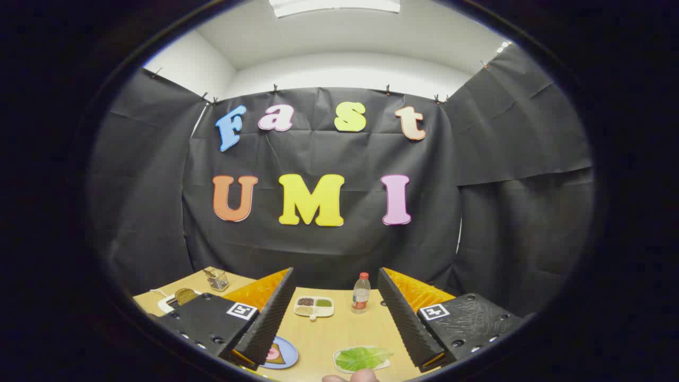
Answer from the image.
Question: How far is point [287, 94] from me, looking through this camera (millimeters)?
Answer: 946 mm

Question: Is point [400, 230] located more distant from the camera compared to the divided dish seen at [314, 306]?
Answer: yes

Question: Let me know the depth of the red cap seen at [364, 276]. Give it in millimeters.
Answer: 522 mm

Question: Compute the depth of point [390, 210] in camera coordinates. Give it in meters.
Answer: 0.902 m

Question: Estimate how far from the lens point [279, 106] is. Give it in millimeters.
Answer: 933 mm

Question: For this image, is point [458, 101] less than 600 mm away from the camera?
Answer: no

